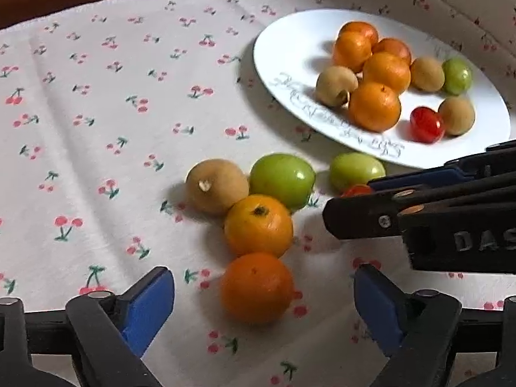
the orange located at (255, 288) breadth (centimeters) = 3
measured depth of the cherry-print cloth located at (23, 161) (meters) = 0.22
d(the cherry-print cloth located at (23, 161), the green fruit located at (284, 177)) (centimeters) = 15
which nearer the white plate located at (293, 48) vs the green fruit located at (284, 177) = green fruit
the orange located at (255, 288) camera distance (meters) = 0.16
